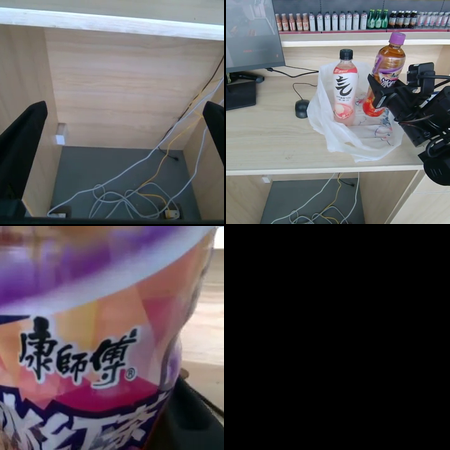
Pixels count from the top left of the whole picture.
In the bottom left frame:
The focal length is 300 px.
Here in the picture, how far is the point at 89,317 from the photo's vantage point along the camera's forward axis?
0.06 m

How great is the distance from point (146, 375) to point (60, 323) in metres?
0.03

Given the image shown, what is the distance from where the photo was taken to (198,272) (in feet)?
0.23

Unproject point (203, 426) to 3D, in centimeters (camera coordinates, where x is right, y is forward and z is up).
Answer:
(2.4, 9.0, -2.4)

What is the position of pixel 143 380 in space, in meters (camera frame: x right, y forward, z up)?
(0.007, 0.075, -0.010)

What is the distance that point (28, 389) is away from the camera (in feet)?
0.23

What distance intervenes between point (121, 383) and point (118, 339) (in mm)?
12

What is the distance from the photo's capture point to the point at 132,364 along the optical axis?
0.07 metres

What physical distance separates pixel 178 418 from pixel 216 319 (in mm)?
361

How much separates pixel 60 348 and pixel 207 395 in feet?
1.11

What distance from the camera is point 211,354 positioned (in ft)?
1.47

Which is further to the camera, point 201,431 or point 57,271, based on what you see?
point 201,431

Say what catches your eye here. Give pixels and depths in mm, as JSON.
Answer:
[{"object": "tea bottle", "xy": [83, 323], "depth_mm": 62}]

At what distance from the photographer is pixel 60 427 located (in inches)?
2.93

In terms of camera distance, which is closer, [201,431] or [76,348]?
[76,348]

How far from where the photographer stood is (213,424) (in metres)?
0.09

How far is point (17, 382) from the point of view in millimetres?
69

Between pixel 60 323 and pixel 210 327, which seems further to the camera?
pixel 210 327
